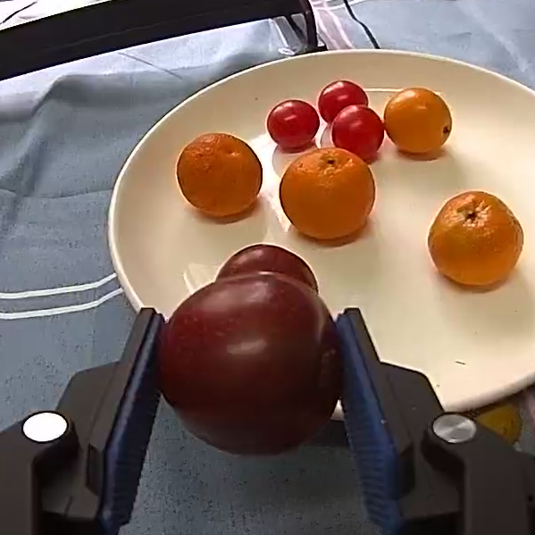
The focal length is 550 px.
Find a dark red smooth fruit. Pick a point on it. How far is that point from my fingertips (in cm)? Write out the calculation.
Where the fingertips would meet: pixel (246, 332), depth ≈ 13.1 cm
Dark red smooth fruit: pixel (247, 357), depth ≈ 9.5 cm
Forward = object depth − fingertip depth = 9.5 − 13.1 = -3.6 cm
Right of the fingertips ≈ 0.0 cm
Down from the fingertips ≈ -0.5 cm
Total distance = √(forward² + right² + down²) = √((-3.6)² + 0.0² + (-0.5)²) = 3.6 cm
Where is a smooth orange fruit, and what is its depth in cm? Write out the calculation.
Location: (327, 188)
Edges: (279, 193), (374, 193)
Apparent size = 374 − 279 = 95 px
Real size ≈ 4.5 cm
Distance = focal length × real size ÷ apparent size = 550 × 4.5 ÷ 95 = 26.1 cm
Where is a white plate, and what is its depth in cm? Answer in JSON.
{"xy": [480, 345], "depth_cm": 20.8}
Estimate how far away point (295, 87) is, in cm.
35.1
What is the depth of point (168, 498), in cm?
18.2
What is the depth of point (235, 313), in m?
0.100
